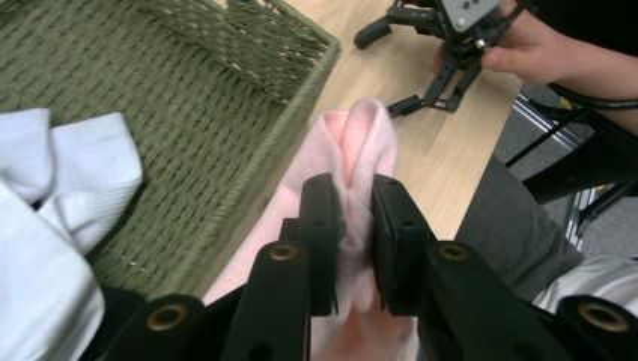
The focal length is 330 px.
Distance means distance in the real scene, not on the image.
Going straight from the spot at pixel (29, 257) to the spot at pixel (404, 47) covers 39 cm.
Measured in 3D, the distance from the pink sock at (361, 143) to the spot at pixel (191, 187) is 20 cm.
From the viewpoint of this photo, the pink sock at (361, 143) is 12 cm away.
From the lens, the spot at pixel (191, 187) is about 28 cm away.
The distance from the spot at pixel (596, 200) to the spot at pixel (438, 20) is 149 cm.
distance from the spot at pixel (530, 154) to the spot at pixel (565, 83) is roughly 115 cm
